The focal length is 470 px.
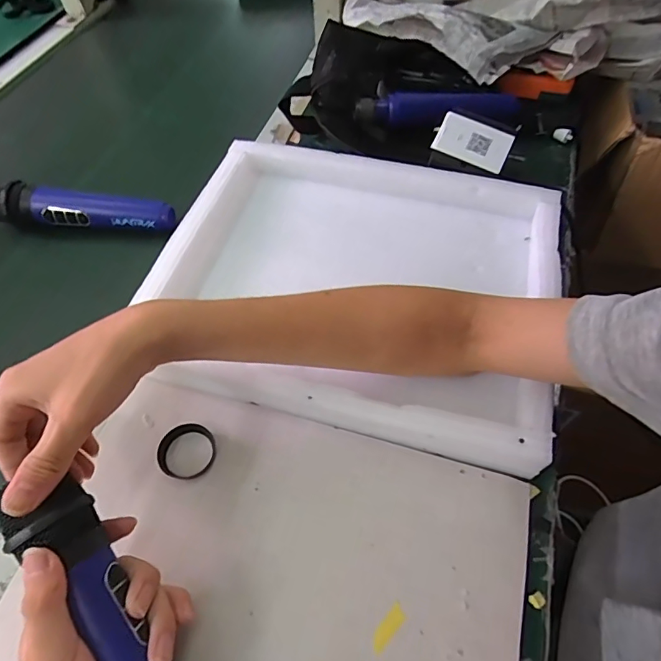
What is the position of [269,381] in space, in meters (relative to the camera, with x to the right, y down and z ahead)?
(-0.047, 0.040, 0.360)

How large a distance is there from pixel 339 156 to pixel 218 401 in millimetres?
291

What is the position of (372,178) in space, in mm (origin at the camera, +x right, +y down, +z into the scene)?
(45, -164, 502)

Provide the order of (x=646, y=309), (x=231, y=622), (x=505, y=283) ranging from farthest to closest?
(x=505, y=283) > (x=231, y=622) > (x=646, y=309)

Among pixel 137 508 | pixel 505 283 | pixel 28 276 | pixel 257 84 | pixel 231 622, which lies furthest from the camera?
pixel 257 84

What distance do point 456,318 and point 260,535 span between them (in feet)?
0.707

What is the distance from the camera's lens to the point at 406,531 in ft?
1.127

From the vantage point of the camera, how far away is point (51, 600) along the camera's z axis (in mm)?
246

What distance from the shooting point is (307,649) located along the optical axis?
0.306m

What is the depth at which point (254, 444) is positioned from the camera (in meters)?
0.379

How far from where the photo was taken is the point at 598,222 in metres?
0.728

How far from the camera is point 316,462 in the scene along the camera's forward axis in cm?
37.3

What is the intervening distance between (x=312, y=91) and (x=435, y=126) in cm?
15.5

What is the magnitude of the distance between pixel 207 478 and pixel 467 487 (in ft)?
0.663

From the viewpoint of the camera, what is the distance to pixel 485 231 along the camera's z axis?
1.600 ft

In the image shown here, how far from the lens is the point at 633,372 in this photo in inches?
10.89

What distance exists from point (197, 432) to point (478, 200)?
361mm

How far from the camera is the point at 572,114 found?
2.081 ft

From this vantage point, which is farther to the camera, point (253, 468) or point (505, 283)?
point (505, 283)

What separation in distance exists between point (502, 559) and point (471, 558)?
0.022 meters

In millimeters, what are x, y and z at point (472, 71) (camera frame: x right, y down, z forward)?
(172, -315, 565)

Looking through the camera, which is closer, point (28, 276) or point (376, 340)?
point (376, 340)

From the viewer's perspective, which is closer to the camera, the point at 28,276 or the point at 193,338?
the point at 193,338
